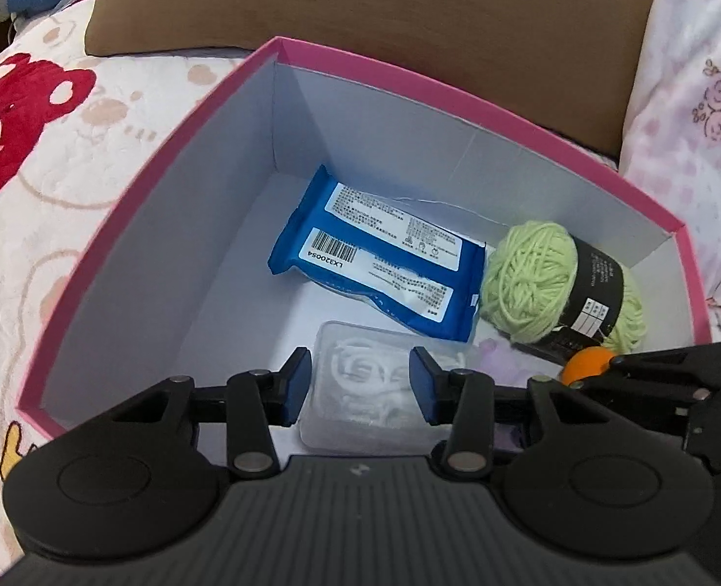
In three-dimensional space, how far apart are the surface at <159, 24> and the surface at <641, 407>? about 45.1cm
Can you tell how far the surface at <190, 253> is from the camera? about 16.3cm
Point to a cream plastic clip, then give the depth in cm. I can't spot any cream plastic clip.
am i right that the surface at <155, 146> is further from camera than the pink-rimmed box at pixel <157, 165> yes
